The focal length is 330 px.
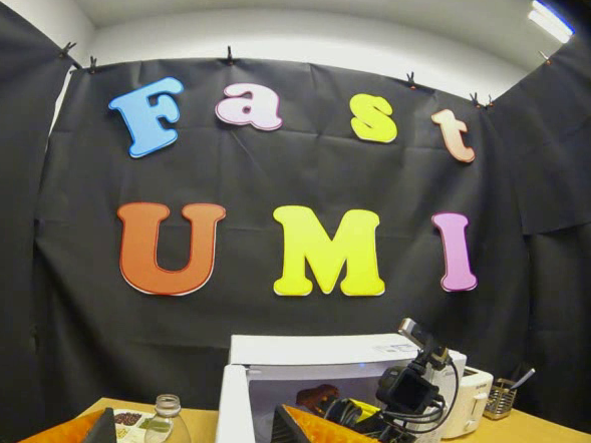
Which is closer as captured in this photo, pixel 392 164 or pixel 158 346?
pixel 158 346

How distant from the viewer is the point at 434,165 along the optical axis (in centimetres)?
108.4

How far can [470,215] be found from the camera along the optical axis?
103.9 centimetres

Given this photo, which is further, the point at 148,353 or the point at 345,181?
the point at 345,181

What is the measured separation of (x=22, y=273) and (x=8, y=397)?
39.6 cm

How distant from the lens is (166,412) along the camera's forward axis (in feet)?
0.843

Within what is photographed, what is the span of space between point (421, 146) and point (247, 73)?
0.704 meters

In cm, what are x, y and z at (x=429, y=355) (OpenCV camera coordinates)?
(18.6, 17.9, 35.6)

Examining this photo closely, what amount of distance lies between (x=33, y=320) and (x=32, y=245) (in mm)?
245

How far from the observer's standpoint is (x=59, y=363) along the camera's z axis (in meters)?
0.607

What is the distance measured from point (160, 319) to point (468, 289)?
96.5cm

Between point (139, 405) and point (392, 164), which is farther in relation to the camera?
point (392, 164)

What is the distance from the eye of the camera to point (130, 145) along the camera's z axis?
34.85 inches

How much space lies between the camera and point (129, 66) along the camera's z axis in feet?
3.244

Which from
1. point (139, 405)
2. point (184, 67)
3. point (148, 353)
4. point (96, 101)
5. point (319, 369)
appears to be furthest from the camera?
point (184, 67)

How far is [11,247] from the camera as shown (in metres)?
0.577

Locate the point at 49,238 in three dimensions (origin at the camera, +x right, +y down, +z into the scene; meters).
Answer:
(-0.661, 0.028, 0.687)

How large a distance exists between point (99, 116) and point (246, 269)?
0.755 metres

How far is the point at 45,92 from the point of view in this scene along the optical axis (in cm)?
72.2

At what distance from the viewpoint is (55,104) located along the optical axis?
2.525ft

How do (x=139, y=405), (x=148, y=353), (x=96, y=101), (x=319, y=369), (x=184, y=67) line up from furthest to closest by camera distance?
(x=184, y=67)
(x=96, y=101)
(x=148, y=353)
(x=139, y=405)
(x=319, y=369)

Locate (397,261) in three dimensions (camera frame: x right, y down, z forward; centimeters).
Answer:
(32.0, 12.4, 95.0)

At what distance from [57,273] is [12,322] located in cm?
20.3
